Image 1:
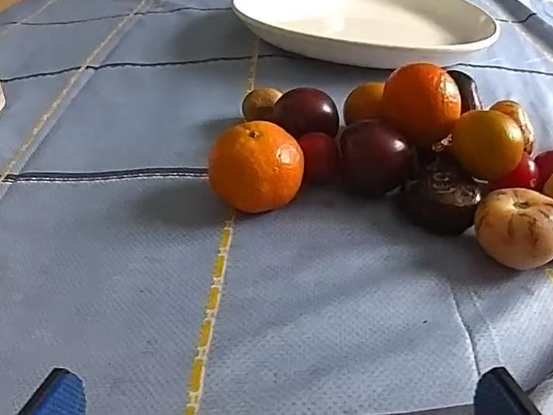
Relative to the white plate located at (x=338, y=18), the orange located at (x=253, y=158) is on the left in the image.
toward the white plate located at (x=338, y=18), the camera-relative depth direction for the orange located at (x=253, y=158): farther
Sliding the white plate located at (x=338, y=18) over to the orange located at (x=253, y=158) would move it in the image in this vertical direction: down.
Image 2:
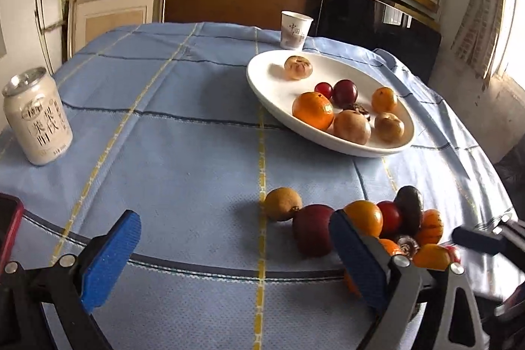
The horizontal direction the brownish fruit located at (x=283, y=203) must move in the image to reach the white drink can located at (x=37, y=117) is left.
